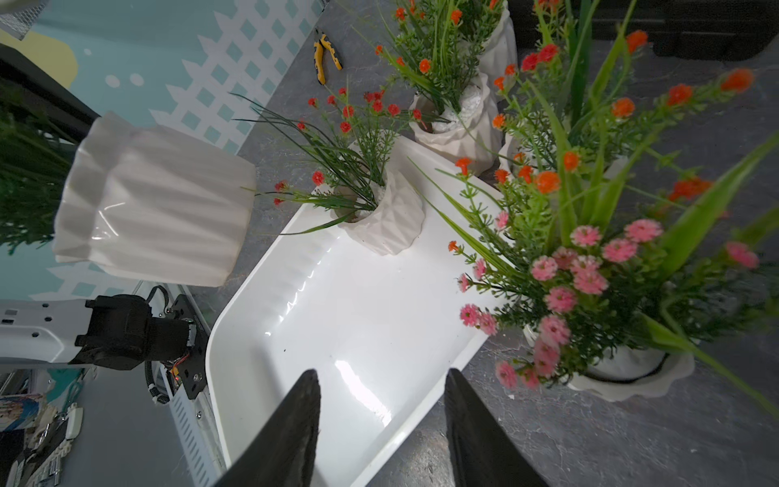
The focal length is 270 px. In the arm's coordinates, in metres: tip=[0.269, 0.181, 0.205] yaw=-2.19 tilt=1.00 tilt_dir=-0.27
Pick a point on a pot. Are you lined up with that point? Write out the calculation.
Pot: at (452, 144)
Going straight down, the gripper lands at: (484, 384)
Gap right in the image ≈ 0.011 m, after correcting for the viewing angle (in raw pixels, the point is left of the landing spot)
Gap up in the image ≈ 0.201 m
Image right, in the arm's axes = (cos(yaw), sin(yaw)) = (cos(-2.19), sin(-2.19)) = (-0.580, -0.814)
Image up, in the arm's axes = (-sin(yaw), cos(yaw)) = (0.814, -0.580)
Move = gap right × image right + gap up × image up = 0.011 × (-0.580, -0.814) + 0.201 × (0.814, -0.580) = (0.157, -0.126) m
Target = tip + move = (0.269, 0.181) + (0.157, -0.126) = (0.426, 0.055) m
Distance to move = √(0.157² + (-0.126)²) = 0.201 m
Lined up (within 0.02 m)? 0.201 ≥ 0.02, so no
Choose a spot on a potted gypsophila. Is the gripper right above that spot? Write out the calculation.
Potted gypsophila: at (363, 188)
Going straight down, the gripper lands at: (484, 384)
Gap right in the image ≈ -0.078 m
Gap up in the image ≈ 0.167 m
Image right, in the arm's axes = (cos(yaw), sin(yaw)) = (cos(-2.19), sin(-2.19)) = (-0.580, -0.814)
Image up, in the arm's axes = (-sin(yaw), cos(yaw)) = (0.814, -0.580)
Move = gap right × image right + gap up × image up = -0.078 × (-0.580, -0.814) + 0.167 × (0.814, -0.580) = (0.181, -0.033) m
Target = tip + move = (0.269, 0.181) + (0.181, -0.033) = (0.450, 0.148) m
Distance to move = √(0.181² + (-0.033)²) = 0.184 m
Lined up (within 0.02 m)? 0.184 ≥ 0.02, so no
